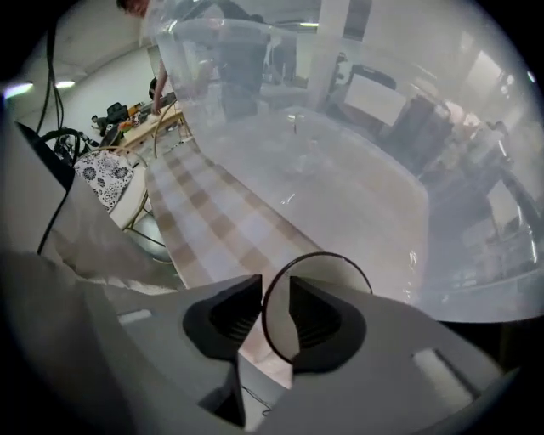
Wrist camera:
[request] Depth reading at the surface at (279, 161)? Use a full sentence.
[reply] The photo places the surface at (279, 161) at a depth of 26.6 cm.
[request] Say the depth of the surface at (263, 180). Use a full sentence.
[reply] The distance between the camera and the surface at (263, 180) comes out to 23.6 cm.
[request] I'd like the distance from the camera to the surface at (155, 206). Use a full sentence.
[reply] The estimated depth of the surface at (155, 206) from the camera is 19.2 cm.
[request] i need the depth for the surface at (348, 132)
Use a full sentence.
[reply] In this image, the depth of the surface at (348, 132) is roughly 37.9 cm.
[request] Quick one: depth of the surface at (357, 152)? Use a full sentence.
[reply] The camera is separated from the surface at (357, 152) by 31.7 cm.
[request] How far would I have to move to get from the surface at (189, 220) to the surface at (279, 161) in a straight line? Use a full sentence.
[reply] The estimated distance from the surface at (279, 161) to the surface at (189, 220) is 21.1 cm.
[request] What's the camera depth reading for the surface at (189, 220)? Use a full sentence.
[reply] The surface at (189, 220) lies at roughly 18.7 cm from the camera.
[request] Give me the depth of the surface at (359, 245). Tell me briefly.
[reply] The surface at (359, 245) is at a depth of 18.6 cm.
